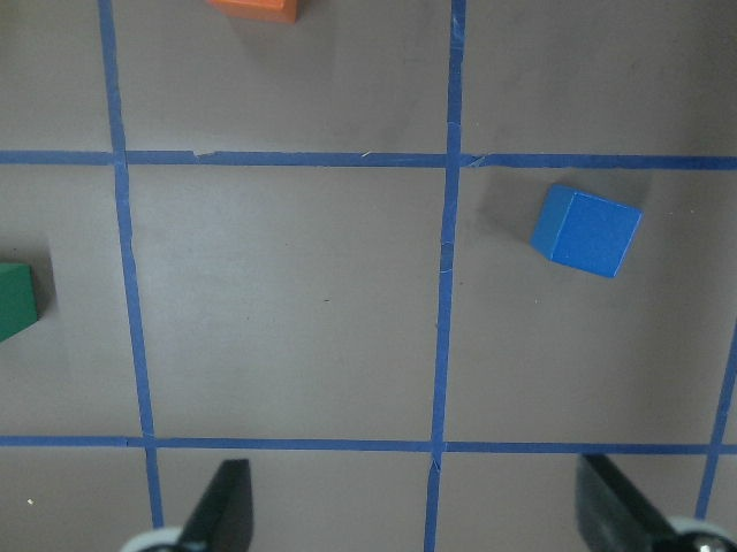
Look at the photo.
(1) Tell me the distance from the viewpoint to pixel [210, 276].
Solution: about 41.7 cm
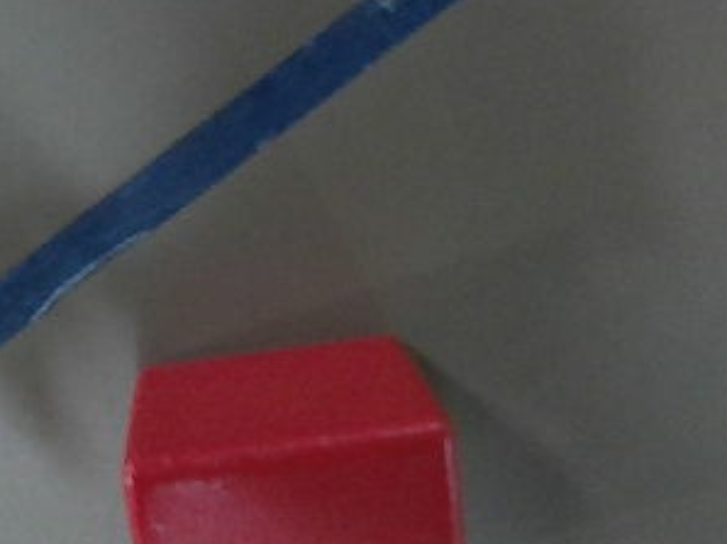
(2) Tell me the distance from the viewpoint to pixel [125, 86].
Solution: about 19.4 cm
